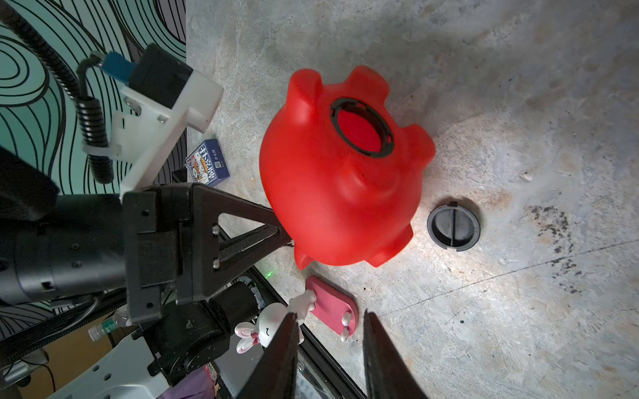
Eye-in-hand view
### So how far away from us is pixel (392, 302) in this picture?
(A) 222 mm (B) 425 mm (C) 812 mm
(A)

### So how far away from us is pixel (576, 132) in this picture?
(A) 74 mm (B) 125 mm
(B)

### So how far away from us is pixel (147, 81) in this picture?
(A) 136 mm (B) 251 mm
(A)

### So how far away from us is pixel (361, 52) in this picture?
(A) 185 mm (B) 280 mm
(A)

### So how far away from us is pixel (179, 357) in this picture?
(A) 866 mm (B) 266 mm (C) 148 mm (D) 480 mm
(B)

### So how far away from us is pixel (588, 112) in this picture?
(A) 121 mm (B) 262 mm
(A)

